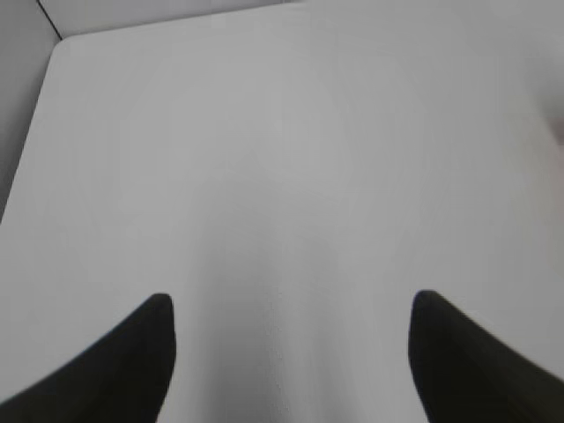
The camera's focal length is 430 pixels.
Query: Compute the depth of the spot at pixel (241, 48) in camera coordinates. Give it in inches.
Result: 23.0 inches
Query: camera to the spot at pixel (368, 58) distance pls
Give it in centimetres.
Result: 54.9 centimetres
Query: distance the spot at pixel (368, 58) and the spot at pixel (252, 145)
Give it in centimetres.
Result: 19.6 centimetres
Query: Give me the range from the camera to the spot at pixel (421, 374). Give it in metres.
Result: 0.111 metres
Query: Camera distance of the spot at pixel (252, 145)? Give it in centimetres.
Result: 48.2 centimetres
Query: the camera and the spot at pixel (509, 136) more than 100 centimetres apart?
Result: nope
